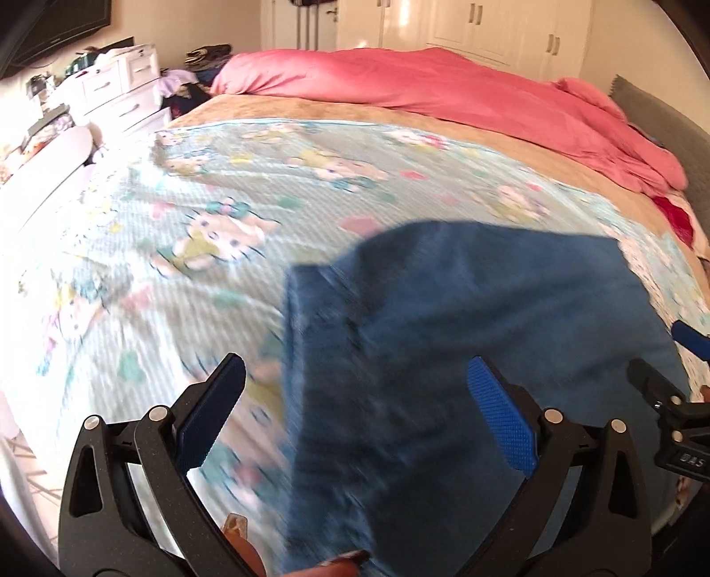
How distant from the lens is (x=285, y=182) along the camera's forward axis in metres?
0.28

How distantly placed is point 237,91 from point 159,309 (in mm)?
732

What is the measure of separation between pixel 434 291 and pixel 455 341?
0.04 metres

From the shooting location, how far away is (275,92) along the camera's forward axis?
1.853 feet

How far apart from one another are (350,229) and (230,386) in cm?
18.2

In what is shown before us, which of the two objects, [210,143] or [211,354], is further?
[210,143]

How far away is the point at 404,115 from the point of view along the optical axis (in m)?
0.50

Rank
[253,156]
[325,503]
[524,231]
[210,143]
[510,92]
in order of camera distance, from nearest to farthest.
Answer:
[325,503] → [524,231] → [253,156] → [210,143] → [510,92]

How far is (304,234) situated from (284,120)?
0.31 metres

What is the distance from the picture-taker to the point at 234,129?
398 mm

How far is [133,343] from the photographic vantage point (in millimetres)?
148

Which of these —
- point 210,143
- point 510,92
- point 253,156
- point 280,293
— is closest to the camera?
point 280,293

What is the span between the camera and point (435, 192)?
297 millimetres

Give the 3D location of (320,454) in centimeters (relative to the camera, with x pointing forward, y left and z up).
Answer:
(10.8, 1.6, -7.9)

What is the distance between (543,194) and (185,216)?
1.583 ft

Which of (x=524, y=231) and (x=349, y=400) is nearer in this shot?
(x=349, y=400)

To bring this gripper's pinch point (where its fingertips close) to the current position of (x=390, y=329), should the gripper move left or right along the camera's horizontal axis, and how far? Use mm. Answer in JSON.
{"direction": "right", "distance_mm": 22}

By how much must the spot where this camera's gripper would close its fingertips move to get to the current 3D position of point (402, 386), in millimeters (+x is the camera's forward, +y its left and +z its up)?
(8, -26, -21)

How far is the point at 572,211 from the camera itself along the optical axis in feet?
1.03

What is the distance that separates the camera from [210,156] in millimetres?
332

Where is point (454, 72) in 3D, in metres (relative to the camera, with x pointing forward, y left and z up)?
(0.528, -0.265, 0.559)

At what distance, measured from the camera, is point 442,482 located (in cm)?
10.5

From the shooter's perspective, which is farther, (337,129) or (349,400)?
(337,129)

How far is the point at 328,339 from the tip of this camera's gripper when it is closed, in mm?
27

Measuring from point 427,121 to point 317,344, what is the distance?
53.0 centimetres

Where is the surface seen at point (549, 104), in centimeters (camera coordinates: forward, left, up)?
(50.9, -56.3, 51.7)

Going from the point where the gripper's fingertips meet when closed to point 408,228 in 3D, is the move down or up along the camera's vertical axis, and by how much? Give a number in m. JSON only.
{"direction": "up", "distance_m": 0.078}
